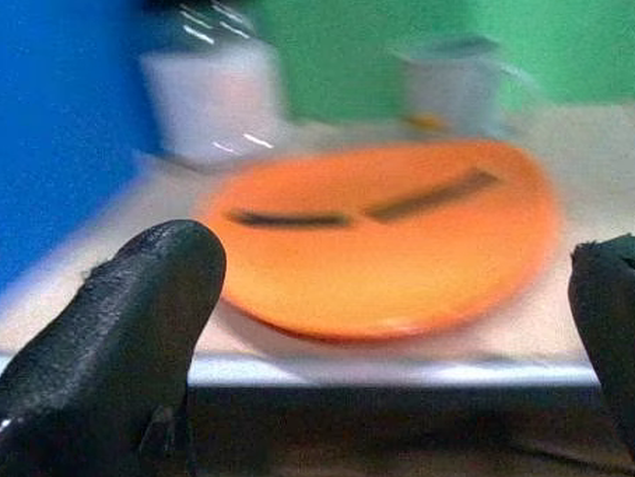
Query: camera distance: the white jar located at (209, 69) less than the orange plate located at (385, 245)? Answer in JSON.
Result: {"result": false}
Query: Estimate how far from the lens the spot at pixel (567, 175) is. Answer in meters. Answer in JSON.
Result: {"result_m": 0.401}
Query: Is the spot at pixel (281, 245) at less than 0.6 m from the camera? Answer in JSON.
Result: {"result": true}
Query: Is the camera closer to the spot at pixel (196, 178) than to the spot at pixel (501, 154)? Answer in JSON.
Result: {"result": false}
